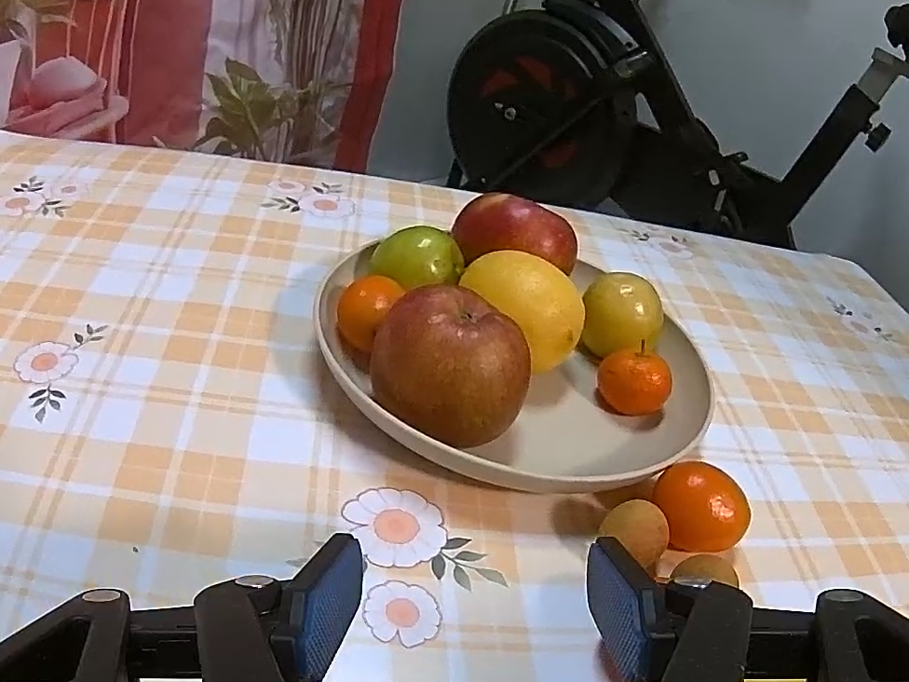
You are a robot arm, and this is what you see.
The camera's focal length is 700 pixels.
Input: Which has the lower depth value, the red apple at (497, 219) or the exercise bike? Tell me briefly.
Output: The red apple.
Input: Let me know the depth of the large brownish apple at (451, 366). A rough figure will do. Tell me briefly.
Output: Somewhere near 261 millimetres.
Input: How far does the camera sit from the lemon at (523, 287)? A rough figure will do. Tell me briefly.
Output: It's about 310 millimetres away.
